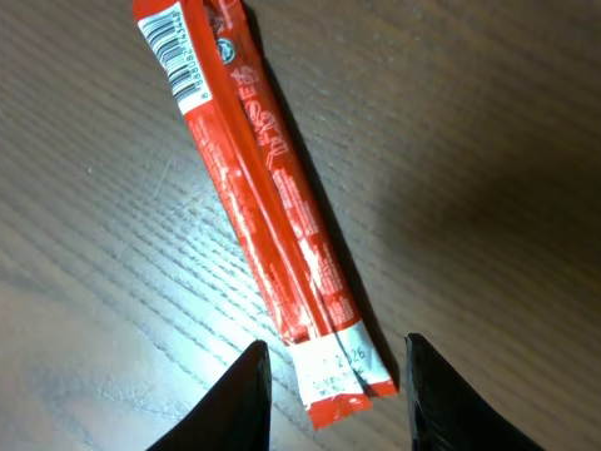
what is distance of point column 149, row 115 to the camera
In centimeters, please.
14.6 centimeters
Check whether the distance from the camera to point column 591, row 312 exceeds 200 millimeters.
No
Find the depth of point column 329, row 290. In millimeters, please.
133 millimeters
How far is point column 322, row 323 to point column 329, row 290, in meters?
0.012 meters
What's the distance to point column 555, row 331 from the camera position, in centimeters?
12.5 centimeters
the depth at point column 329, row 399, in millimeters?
140 millimeters
